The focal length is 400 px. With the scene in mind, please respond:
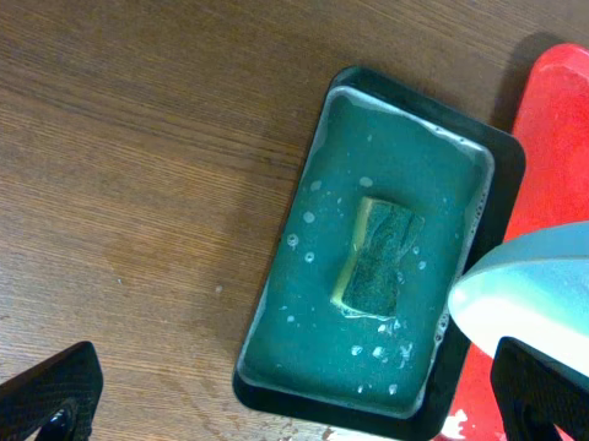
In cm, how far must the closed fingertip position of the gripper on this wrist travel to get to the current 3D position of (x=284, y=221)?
24.0

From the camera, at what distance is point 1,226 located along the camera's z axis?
285 mm

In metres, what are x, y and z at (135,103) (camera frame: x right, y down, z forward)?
(-0.121, -0.089, 0.303)

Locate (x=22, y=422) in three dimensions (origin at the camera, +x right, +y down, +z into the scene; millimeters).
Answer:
(-48, 36, 70)

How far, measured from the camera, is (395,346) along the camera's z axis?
35.5 centimetres

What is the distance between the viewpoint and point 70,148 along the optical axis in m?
0.294

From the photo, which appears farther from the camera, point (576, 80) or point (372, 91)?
point (576, 80)

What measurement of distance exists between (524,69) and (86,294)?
1.450 ft

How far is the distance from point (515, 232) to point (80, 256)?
15.23 inches

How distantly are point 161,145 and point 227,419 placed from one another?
0.229 meters

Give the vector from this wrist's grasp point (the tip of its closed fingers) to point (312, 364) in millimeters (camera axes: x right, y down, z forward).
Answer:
(15, 89, 245)

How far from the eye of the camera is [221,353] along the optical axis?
325 mm

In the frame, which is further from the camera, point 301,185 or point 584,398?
point 301,185

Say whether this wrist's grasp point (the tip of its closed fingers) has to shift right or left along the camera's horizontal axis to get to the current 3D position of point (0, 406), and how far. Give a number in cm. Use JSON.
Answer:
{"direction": "left", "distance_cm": 4.9}

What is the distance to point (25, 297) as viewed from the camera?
0.952ft

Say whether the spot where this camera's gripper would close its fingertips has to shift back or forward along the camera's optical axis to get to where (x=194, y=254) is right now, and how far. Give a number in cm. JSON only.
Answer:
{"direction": "forward", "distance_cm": 22.2}

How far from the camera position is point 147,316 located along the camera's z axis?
310mm

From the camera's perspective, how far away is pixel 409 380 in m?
0.360

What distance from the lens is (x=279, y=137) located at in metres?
0.330

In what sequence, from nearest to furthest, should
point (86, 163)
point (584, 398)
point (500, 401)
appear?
point (584, 398)
point (500, 401)
point (86, 163)

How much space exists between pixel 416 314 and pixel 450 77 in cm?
22.0

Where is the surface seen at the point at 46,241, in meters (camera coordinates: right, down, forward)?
(-0.182, 0.016, 0.292)

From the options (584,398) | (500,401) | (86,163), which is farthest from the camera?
(86,163)

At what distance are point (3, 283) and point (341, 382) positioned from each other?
276mm

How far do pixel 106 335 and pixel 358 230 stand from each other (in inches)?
8.51

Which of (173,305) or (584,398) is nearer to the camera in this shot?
(584,398)

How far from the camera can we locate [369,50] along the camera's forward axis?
0.347 metres
